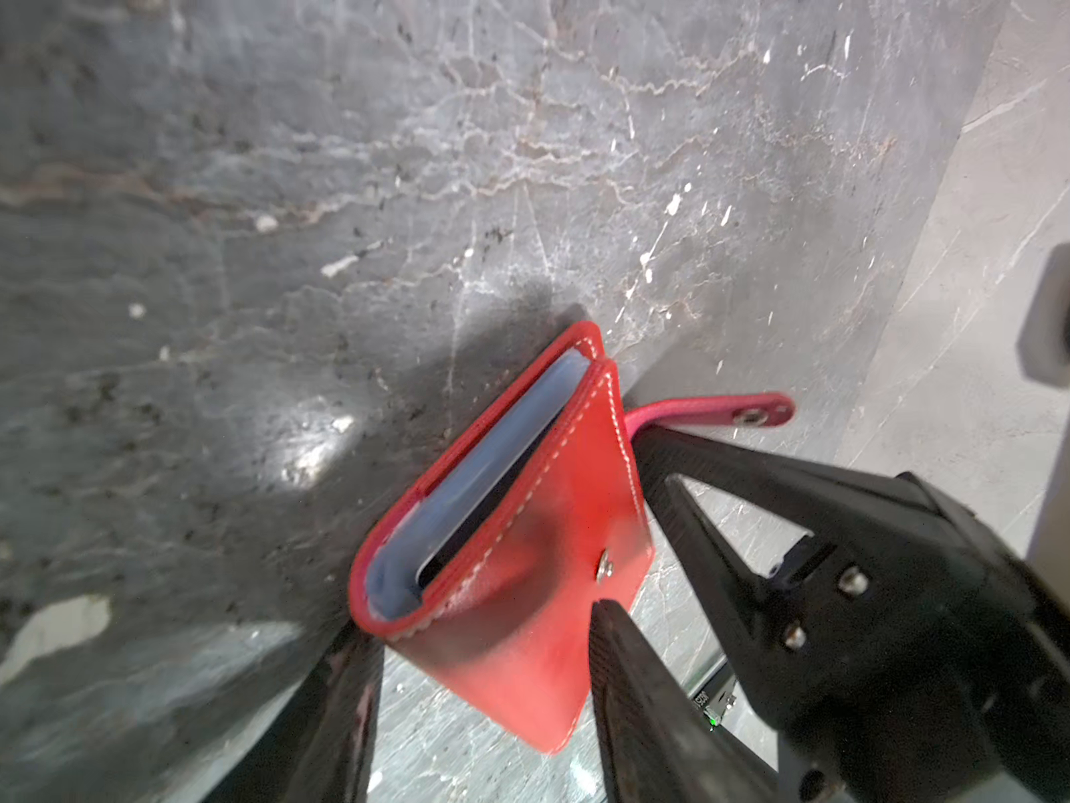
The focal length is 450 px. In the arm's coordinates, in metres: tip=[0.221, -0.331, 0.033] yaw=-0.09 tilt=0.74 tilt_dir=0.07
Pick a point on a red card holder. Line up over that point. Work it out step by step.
Red card holder: at (559, 550)
Spot straight below the gripper: (485, 640)
Offset right in the image ≈ 0.019 m
Offset up in the image ≈ 0.012 m
Image right, in the arm's axes = (cos(yaw), sin(yaw)) = (cos(-0.09), sin(-0.09)) = (0.996, -0.090)
Image up, in the arm's axes = (-sin(yaw), cos(yaw)) = (0.090, 0.996)
Move = offset right × image right + offset up × image up = 0.019 × (0.996, -0.090) + 0.012 × (0.090, 0.996) = (0.020, 0.010) m
New position = tip + move = (0.221, -0.331) + (0.020, 0.010) = (0.241, -0.321) m
Length of the move = √(0.020² + 0.010²) = 0.022 m
Lined up before the move (within 0.02 m)? 0.022 ≥ 0.02, so no
